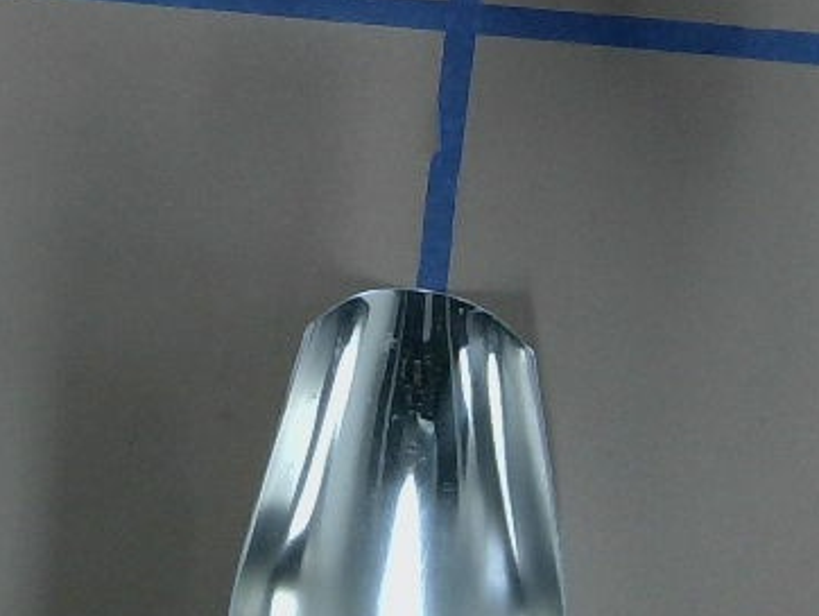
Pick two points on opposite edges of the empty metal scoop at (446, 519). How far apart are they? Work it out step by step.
Physical size ≈ 9.2 cm
Edge pixels: (252, 519), (557, 519)
Size in pixels = 557 - 252 = 305 px
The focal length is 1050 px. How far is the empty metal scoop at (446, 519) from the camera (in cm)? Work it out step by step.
Depth = focal length × physical size / size in pixels = 1050 × 9.2 / 305 = 31.7 cm
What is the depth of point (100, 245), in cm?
35.3
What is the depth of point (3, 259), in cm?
35.7
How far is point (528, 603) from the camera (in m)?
0.307
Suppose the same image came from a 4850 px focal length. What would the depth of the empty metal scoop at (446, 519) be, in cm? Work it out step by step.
Depth = focal length × physical size / size in pixels = 4850 × 9.2 / 305 = 146.3 cm
